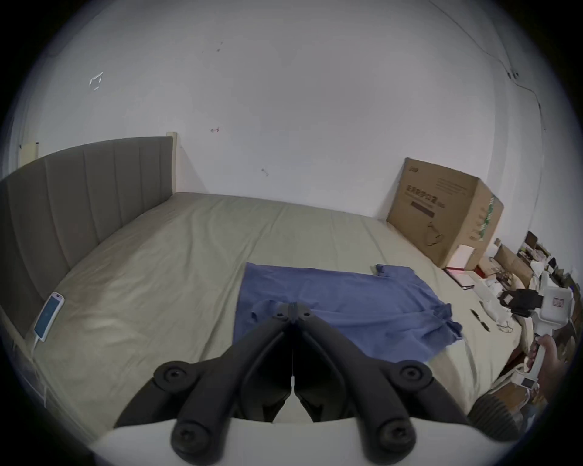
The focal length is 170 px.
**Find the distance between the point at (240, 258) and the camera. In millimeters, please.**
Roughly 487 millimeters from the viewpoint.

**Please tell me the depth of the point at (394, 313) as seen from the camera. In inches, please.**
Roughly 14.8 inches.

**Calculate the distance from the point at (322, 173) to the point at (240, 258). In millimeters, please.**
Roughly 758 millimeters.

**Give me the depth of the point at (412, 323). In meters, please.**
Roughly 0.347 meters from the viewpoint.

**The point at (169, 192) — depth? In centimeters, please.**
It's about 85.6 centimeters away.

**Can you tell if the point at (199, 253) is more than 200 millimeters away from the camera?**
Yes.

